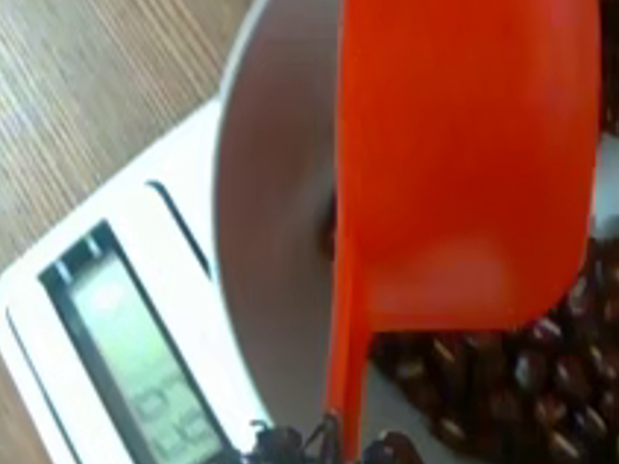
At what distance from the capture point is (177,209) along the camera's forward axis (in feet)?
0.716

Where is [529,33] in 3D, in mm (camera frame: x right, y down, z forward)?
(25, -22, 104)

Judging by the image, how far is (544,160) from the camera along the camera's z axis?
10.5 cm

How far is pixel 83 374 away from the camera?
23.0 centimetres

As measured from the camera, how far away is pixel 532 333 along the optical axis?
16.2 centimetres

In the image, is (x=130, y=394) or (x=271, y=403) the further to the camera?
(x=130, y=394)

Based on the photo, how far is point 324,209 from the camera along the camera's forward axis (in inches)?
6.33

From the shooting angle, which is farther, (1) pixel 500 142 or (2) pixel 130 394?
(2) pixel 130 394

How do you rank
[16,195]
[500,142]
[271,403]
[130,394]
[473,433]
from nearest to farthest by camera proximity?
[500,142] < [271,403] < [473,433] < [130,394] < [16,195]

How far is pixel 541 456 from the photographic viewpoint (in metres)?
0.159

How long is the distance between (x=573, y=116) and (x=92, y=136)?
0.172 metres

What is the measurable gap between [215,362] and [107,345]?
29mm

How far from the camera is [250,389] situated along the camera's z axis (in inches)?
5.45

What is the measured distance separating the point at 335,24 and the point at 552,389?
0.229 feet

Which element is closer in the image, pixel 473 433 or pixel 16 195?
pixel 473 433

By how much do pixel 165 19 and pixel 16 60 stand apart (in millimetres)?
47

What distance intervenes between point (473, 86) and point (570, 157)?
14mm

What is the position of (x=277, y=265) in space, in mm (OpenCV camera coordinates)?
(-5, 5, 151)

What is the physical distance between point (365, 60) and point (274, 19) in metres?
0.045

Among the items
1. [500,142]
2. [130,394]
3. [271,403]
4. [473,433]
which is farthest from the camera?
[130,394]

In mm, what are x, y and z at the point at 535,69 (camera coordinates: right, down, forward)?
(25, -18, 104)

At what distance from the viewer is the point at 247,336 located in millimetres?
142

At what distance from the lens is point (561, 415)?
158 mm
